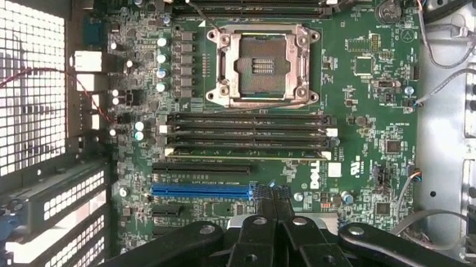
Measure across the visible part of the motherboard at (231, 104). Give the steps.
True size ~ 28.5 cm
Endpoints: (108, 109), (414, 99)
Apparent size = sqrt((414 - 108)**2 + (109 - 99)**2) = 306 px
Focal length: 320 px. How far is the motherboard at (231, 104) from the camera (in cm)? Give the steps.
Distance = focal length * true size / apparent size = 320 * 28.5 / 306 = 29.8 cm
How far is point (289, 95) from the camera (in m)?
0.294
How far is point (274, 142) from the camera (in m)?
0.297
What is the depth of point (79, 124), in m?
0.285
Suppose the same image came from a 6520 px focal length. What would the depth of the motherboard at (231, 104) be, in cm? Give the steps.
Distance = focal length * true size / apparent size = 6520 * 28.5 / 306 = 607.3 cm
